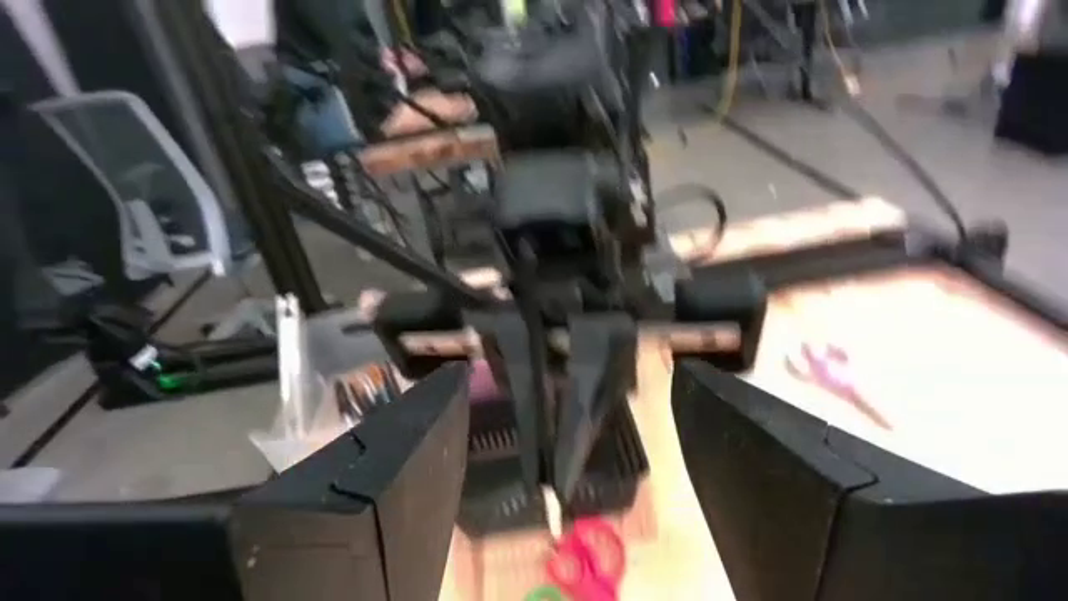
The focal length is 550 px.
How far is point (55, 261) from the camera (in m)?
0.565
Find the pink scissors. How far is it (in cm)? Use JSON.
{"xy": [818, 368], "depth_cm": 50.2}
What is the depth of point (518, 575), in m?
0.380
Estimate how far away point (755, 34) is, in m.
3.983
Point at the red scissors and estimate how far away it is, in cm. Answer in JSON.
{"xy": [588, 561], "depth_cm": 37.5}
